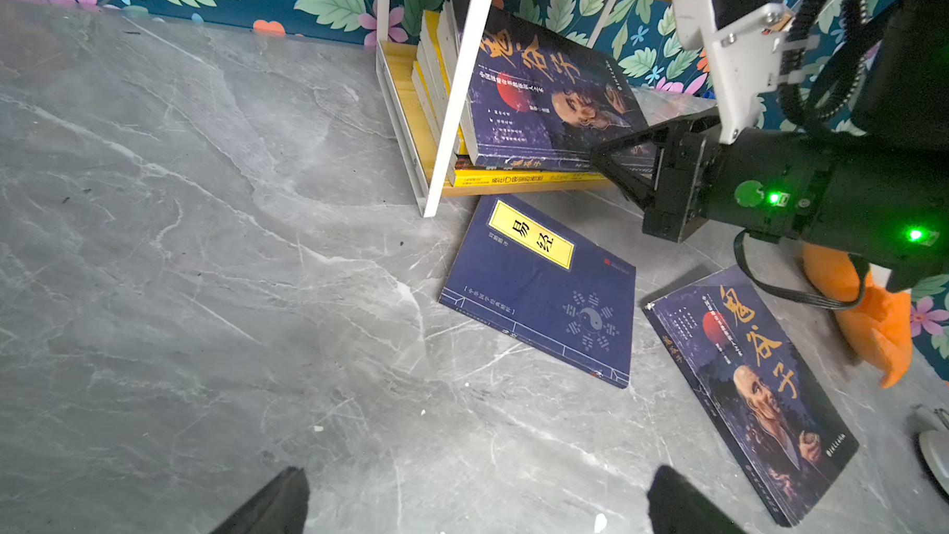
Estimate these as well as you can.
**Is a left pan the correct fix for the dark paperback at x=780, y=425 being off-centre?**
No.

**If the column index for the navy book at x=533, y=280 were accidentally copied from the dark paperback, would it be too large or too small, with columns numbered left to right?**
Too large.

